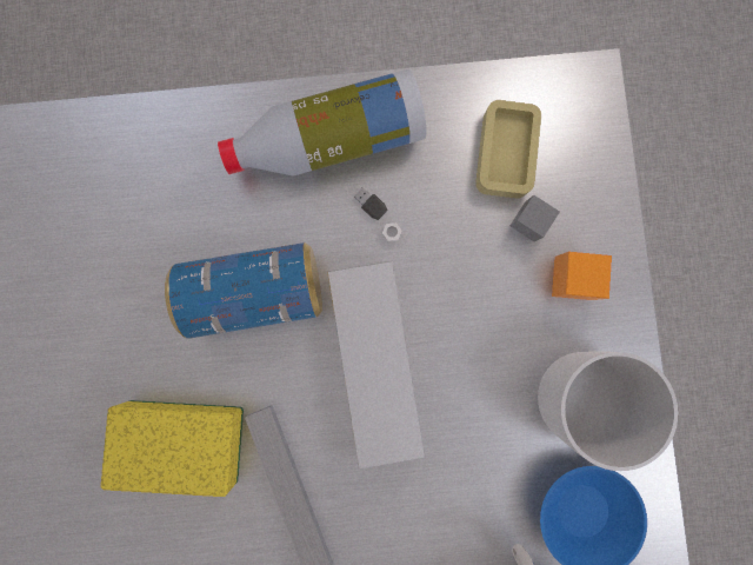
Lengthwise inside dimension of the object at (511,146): 0.070 m
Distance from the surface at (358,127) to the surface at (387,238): 0.103 m
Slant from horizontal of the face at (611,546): 46°
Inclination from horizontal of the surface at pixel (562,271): 88°
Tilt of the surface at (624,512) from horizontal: 46°
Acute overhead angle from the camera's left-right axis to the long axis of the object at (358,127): 16°
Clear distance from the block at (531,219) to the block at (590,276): 0.023 m
